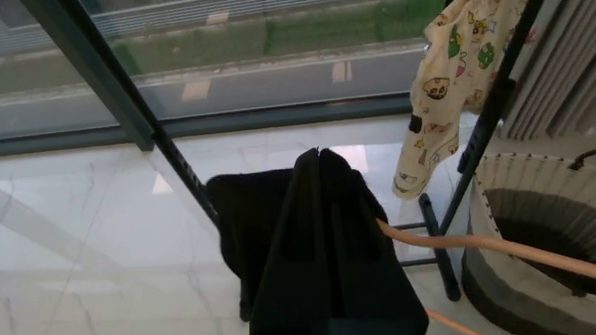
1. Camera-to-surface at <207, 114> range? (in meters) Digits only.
1.67
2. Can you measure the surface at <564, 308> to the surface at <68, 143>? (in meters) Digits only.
2.11
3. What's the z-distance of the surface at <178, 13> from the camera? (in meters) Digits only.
1.25
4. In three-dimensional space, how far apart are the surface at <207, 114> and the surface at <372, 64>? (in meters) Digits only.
0.85
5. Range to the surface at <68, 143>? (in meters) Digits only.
1.69
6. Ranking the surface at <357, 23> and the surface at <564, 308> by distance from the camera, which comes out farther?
surface at <357, 23>
